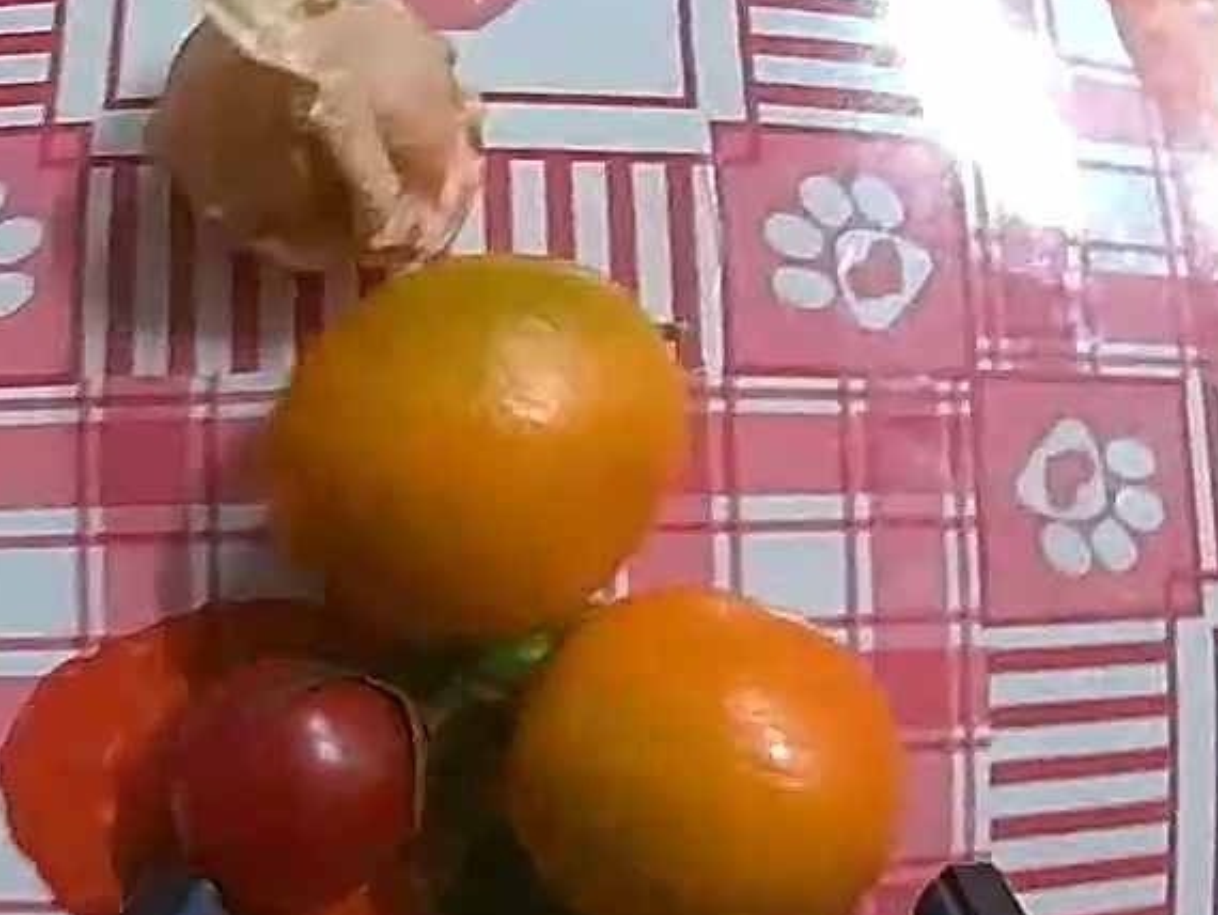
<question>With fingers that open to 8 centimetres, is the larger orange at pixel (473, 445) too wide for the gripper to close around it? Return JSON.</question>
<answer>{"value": false}</answer>
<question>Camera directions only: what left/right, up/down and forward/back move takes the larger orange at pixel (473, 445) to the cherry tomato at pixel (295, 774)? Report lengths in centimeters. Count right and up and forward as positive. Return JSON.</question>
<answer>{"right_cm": -1.6, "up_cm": -2.8, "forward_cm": 0.7}</answer>
